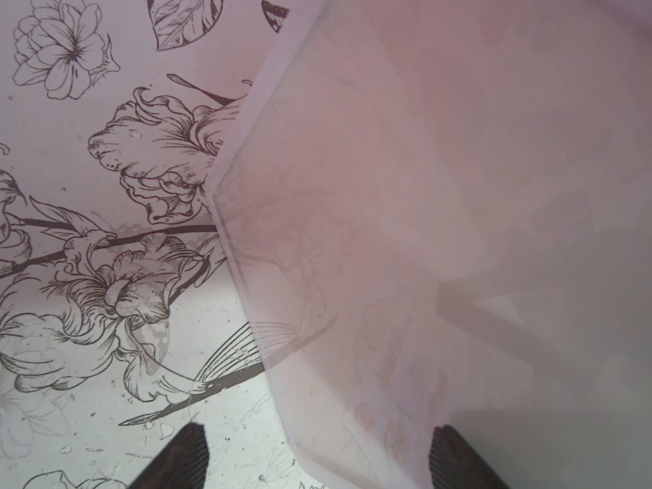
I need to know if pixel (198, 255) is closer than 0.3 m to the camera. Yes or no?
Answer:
Yes.
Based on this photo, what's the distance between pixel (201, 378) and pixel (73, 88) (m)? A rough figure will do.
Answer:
I'd say 0.18 m.
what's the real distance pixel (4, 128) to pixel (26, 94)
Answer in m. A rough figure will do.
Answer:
The distance is about 0.02 m.
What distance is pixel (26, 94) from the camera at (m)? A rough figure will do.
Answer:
Roughly 0.19 m from the viewpoint.
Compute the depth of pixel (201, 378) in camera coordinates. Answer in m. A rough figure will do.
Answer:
The depth is 0.19 m.
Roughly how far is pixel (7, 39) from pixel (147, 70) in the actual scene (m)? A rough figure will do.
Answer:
About 0.08 m, straight-line.
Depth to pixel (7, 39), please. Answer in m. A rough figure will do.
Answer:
The camera is 0.20 m from pixel (7, 39).
